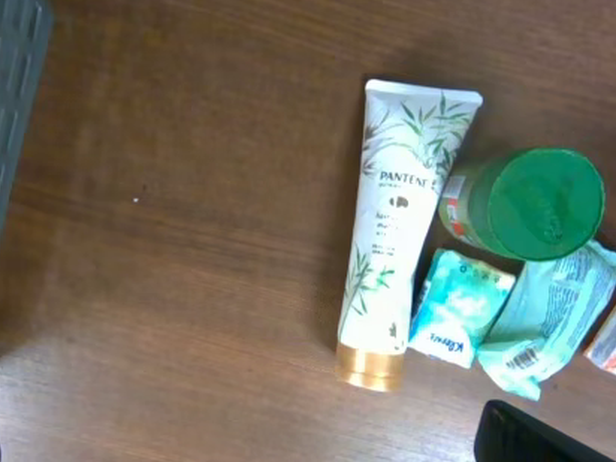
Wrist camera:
Q1. The pale green pouch @ (559, 298) is on the left or the right of the end effector?
A1. right

Q2. Is the tube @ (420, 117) higher or lower than the gripper's aim point in the wrist camera, and by what distance?
A2. up by 15 millimeters

Q3. Is the tube left or right of the gripper, and by how much?
A3. right by 121 millimeters

Q4. Check the distance from my fingertips to the green-lidded jar.
A4. 251 millimeters

Q5. How far forward must the end effector still travel before its fingertips draw even with the pale green pouch @ (559, 298)?
A5. 221 millimeters

Q6. What's the along-axis gap between the gripper tips and the tube?
A6. 265 millimeters

